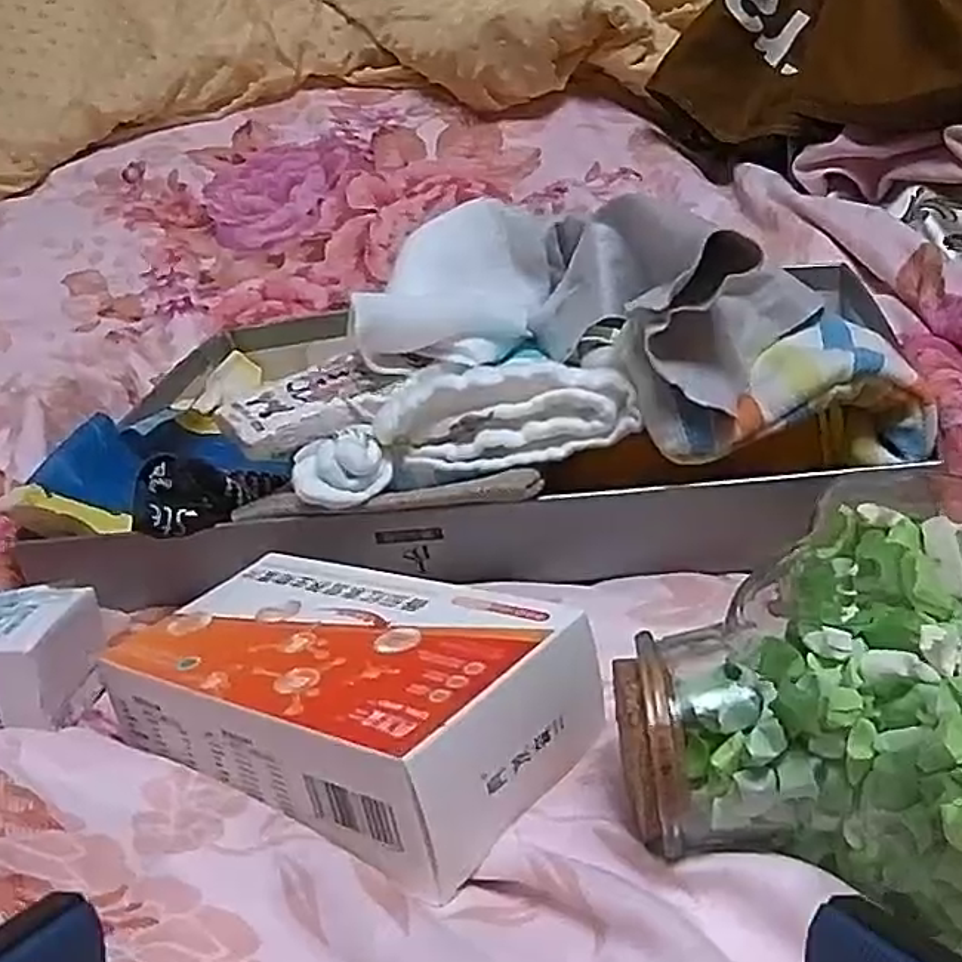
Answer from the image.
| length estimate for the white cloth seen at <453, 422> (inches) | 4 |
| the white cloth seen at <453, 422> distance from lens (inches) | 14 |
